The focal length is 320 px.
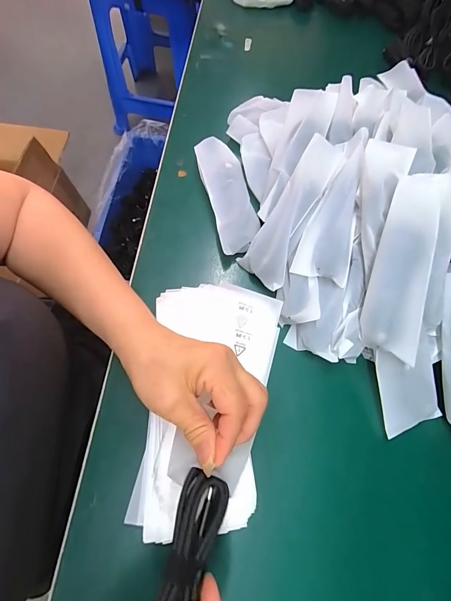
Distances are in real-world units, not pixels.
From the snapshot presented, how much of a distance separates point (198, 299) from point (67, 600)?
255 mm

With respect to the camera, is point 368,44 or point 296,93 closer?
point 296,93

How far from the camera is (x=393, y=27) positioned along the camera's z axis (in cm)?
48.6

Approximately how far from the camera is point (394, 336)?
27.7 centimetres

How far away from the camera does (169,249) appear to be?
1.209ft

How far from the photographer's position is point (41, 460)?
237 mm

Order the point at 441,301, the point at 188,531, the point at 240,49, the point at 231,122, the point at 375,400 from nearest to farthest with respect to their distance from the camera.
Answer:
1. the point at 188,531
2. the point at 441,301
3. the point at 375,400
4. the point at 231,122
5. the point at 240,49

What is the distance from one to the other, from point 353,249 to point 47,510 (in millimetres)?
323

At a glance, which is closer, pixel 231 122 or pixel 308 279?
pixel 308 279

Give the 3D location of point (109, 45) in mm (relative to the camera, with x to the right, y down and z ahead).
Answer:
(-365, -827, 999)

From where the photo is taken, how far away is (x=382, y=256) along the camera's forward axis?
27.7cm

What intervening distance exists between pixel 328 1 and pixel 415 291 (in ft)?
1.837

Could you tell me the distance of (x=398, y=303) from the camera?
0.274 meters

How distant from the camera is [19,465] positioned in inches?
8.64

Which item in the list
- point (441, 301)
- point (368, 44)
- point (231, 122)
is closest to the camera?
point (441, 301)

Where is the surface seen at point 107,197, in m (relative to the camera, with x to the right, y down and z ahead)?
(-0.348, -0.318, 0.977)

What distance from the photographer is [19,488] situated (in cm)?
21.9

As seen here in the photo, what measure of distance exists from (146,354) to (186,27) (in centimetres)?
124.1

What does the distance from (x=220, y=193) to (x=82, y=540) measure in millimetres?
345

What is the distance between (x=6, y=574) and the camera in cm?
20.7

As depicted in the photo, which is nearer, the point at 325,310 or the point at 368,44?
the point at 325,310

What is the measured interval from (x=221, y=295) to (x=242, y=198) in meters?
0.121

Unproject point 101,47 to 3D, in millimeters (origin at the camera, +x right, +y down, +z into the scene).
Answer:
(-397, -831, 1016)
